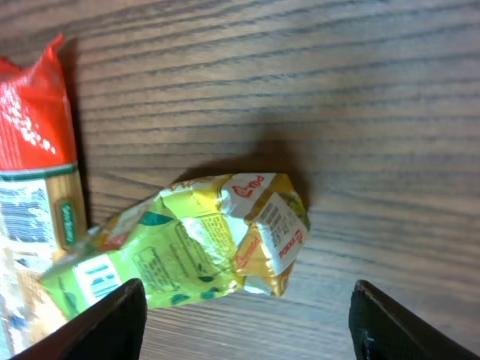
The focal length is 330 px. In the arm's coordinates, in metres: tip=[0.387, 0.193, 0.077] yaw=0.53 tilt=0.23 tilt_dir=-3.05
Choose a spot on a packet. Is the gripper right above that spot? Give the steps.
Packet: at (207, 240)
Where the gripper would land: (261, 249)
Offset right in the picture ≈ -0.022 m
Offset up in the picture ≈ -0.001 m
Picture right, in the arm's axes = (cos(yaw), sin(yaw)) = (cos(0.53), sin(0.53)) = (0.863, 0.506)
Picture up, in the arm's axes = (-sin(yaw), cos(yaw)) = (-0.506, 0.863)
Move = offset right × picture right + offset up × picture up = -0.022 × (0.863, 0.506) + (-0.001) × (-0.506, 0.863) = (-0.018, -0.012) m
Goal = tip + move = (0.387, 0.193) + (-0.018, -0.012) = (0.369, 0.181) m
Length of the move = √((-0.018)² + (-0.012)²) = 0.022 m
Lined up (within 0.02 m)? 0.022 ≥ 0.02, so no
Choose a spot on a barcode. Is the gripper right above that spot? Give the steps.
Barcode: at (21, 196)
Where the gripper would land: (261, 249)
Offset right in the picture ≈ -0.135 m
Offset up in the picture ≈ -0.002 m
Picture right, in the arm's axes = (cos(yaw), sin(yaw)) = (cos(0.53), sin(0.53)) = (0.863, 0.506)
Picture up, in the arm's axes = (-sin(yaw), cos(yaw)) = (-0.506, 0.863)
Move = offset right × picture right + offset up × picture up = -0.135 × (0.863, 0.506) + (-0.002) × (-0.506, 0.863) = (-0.115, -0.070) m
Goal = tip + move = (0.387, 0.193) + (-0.115, -0.070) = (0.272, 0.123) m
Length of the move = √((-0.115)² + (-0.070)²) = 0.135 m
Lined up (within 0.02 m)? 0.135 ≥ 0.02, so no
